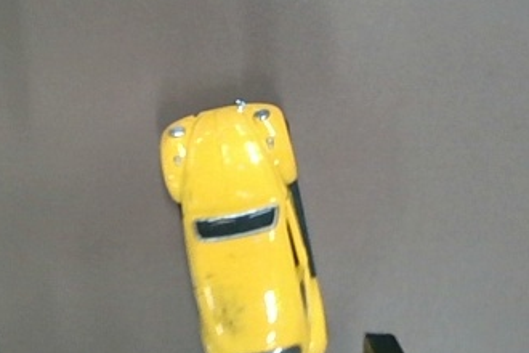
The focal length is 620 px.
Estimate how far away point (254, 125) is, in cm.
21.7
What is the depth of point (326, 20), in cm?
23.0
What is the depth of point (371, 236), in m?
0.24
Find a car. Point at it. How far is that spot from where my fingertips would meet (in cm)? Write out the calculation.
Where the fingertips would meet: pixel (186, 345), depth ≈ 16.4 cm
Car: pixel (246, 239), depth ≈ 20.8 cm
Forward = object depth - fingertip depth = 20.8 - 16.4 = 4.4 cm
Right of the fingertips ≈ 1.7 cm
Down from the fingertips ≈ -1.9 cm
Distance = sqrt(forward^2 + right^2 + down^2) = sqrt(4.4^2 + 1.7^2 + (-1.9)^2) = 5.1 cm
